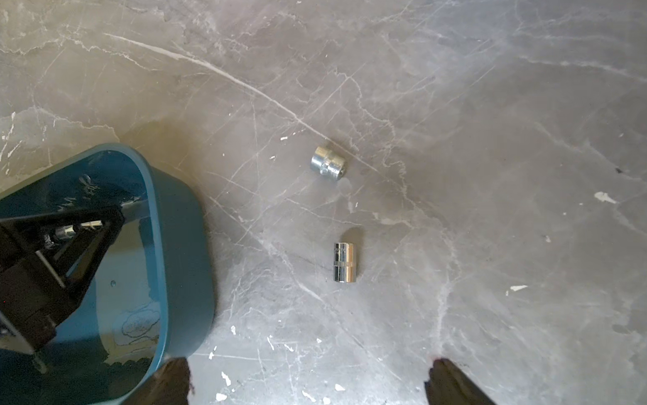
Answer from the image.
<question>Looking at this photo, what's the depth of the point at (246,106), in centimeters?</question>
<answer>Roughly 24.7 cm.</answer>
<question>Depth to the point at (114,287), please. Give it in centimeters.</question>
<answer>About 24.6 cm.</answer>
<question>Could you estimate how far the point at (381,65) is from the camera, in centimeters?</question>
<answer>Estimated at 22.4 cm.</answer>
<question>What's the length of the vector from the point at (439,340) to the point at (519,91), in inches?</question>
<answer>Approximately 6.3 in.</answer>
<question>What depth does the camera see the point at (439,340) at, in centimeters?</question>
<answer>Roughly 18.5 cm.</answer>
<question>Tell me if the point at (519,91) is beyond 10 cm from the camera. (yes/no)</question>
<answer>yes</answer>
